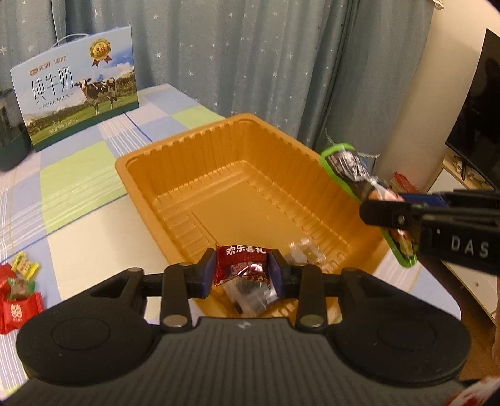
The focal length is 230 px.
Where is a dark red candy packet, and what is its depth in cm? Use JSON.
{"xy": [245, 261], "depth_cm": 14.4}
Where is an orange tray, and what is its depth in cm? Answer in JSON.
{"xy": [233, 181], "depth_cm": 33.1}
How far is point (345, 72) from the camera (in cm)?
100.6
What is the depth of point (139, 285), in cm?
8.1
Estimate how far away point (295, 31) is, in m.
0.813
